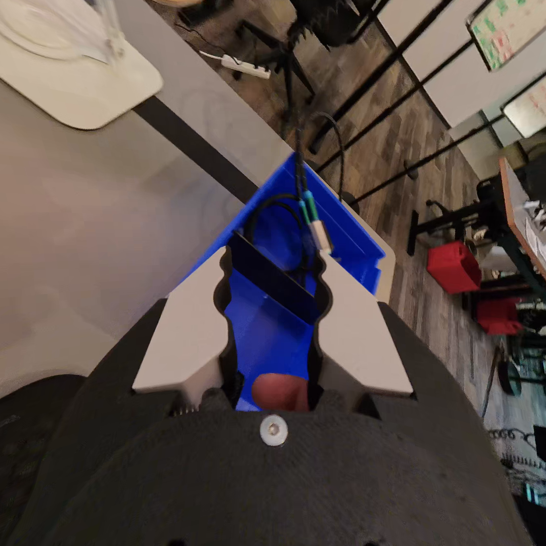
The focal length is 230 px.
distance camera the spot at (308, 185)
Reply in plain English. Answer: Somewhere near 33 cm.
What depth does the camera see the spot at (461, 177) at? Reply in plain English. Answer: Roughly 350 cm from the viewpoint.
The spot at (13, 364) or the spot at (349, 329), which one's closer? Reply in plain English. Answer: The spot at (349, 329), it seems.
